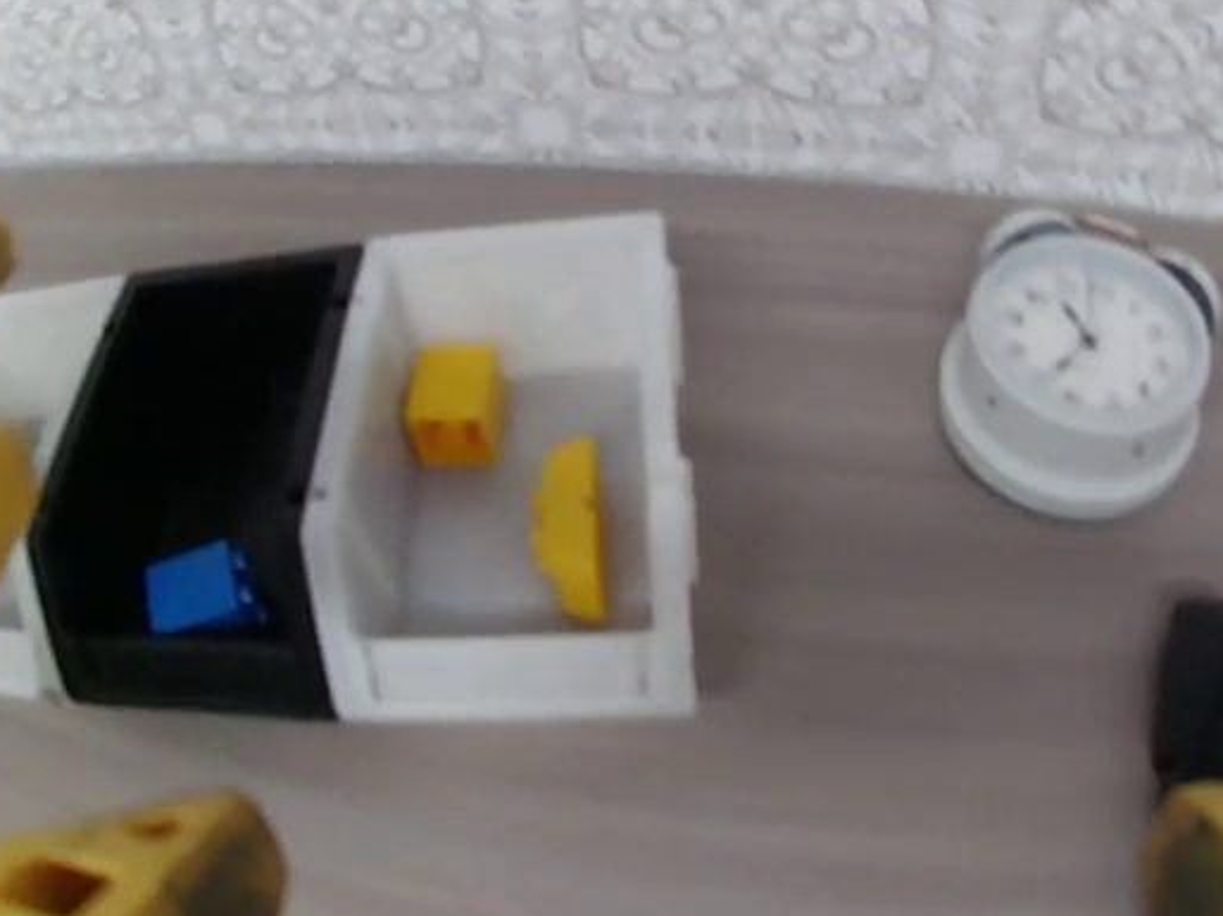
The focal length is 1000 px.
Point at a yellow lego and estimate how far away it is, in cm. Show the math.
Location: (450, 419)
Edge pixels: (455, 346), (455, 467)
Span in pixels = 467 - 346 = 121 px
True span ≈ 4.9 cm
Distance = focal length × true span / span in pixels = 1000 × 4.9 / 121 = 40.5 cm
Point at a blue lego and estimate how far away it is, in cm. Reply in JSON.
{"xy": [201, 588], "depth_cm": 32.7}
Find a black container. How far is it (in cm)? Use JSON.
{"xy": [193, 424], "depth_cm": 41.3}
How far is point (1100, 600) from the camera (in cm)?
35.2
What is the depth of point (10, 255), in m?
0.193
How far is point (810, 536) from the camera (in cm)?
37.9
